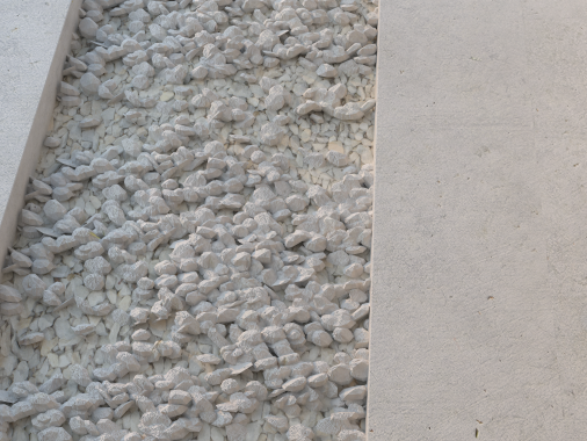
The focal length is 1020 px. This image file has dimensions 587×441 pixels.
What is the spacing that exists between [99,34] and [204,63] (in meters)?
0.30

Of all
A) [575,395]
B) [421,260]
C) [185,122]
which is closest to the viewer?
[575,395]

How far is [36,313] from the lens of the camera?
2.25 meters

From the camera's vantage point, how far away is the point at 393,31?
283 centimetres

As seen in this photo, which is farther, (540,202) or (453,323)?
(540,202)

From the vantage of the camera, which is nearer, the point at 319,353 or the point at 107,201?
the point at 319,353

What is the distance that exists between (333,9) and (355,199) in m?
0.71

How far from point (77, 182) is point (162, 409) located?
673mm

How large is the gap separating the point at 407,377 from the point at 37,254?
34.4 inches

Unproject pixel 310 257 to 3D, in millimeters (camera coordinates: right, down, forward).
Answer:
(39, 85, 2359)

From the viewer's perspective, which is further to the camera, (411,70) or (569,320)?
(411,70)

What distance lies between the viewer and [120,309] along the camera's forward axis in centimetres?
225

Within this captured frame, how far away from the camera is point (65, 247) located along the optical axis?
7.68 ft

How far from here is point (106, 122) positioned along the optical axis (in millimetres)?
2631

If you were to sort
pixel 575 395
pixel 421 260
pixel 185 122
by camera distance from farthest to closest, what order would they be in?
pixel 185 122
pixel 421 260
pixel 575 395

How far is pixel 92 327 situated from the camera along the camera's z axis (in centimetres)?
220

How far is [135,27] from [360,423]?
1.33m

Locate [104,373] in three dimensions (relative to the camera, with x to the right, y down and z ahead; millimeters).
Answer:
(-396, 320, 2133)

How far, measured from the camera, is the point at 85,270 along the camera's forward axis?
91.7 inches

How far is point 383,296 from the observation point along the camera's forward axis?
2.26 meters

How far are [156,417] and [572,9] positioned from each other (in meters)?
1.70

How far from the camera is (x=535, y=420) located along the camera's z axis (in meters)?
2.09

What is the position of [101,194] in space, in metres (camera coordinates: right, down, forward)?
(-0.47, -0.06, 2.48)
